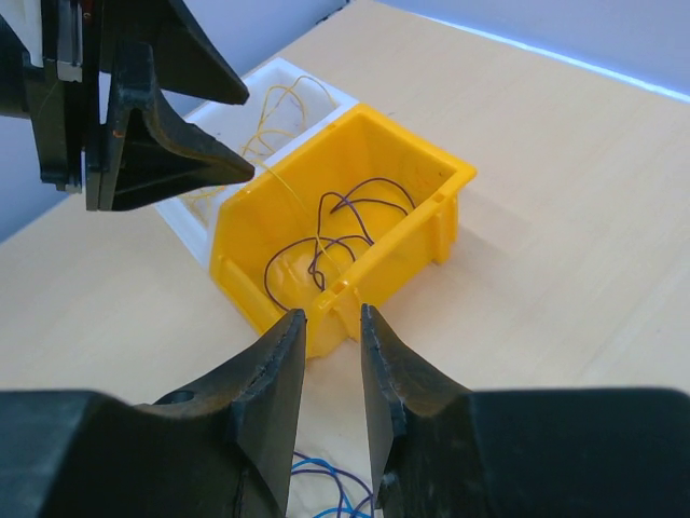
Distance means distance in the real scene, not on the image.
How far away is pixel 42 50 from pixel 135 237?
0.319 meters

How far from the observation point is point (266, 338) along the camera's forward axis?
0.366 ft

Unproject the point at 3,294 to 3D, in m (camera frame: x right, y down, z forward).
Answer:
(-0.344, 0.032, 0.422)

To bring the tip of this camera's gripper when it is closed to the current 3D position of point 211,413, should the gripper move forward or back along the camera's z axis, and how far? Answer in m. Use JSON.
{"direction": "back", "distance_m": 0.096}

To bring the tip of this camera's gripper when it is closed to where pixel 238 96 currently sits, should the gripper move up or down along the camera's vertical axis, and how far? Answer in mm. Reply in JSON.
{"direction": "up", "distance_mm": 116}

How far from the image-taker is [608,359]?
0.269m

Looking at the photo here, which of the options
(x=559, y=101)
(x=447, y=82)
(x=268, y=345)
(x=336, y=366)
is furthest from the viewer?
(x=447, y=82)

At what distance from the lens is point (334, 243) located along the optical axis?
0.360 metres

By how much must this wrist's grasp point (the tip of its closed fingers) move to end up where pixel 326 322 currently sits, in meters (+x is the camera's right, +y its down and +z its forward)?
(-0.008, 0.018, 0.114)

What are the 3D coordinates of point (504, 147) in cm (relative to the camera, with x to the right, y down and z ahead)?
(14.2, -10.4, 38.5)

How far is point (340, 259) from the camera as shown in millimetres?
351

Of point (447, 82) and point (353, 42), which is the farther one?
point (353, 42)

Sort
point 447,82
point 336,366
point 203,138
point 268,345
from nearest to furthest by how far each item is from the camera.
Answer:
point 268,345 → point 203,138 → point 336,366 → point 447,82

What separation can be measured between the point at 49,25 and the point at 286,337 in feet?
0.399

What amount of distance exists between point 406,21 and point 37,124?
49.7 cm

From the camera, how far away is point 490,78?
17.37 inches

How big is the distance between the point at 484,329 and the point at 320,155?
0.580 feet

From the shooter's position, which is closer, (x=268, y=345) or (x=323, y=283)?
(x=268, y=345)

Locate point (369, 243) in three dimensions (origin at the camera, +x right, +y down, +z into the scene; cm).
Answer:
(1.8, -1.5, 35.2)

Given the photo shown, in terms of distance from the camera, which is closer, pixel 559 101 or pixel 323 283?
pixel 323 283

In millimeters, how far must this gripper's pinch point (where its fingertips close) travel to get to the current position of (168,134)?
92

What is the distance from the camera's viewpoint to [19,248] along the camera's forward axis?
1.491 ft

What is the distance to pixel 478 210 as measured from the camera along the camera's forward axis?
353 millimetres

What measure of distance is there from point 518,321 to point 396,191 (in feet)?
0.481

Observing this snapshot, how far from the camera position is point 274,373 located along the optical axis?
0.088 m

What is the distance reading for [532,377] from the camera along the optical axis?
0.897 ft

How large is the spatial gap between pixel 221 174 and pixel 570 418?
21.2 centimetres
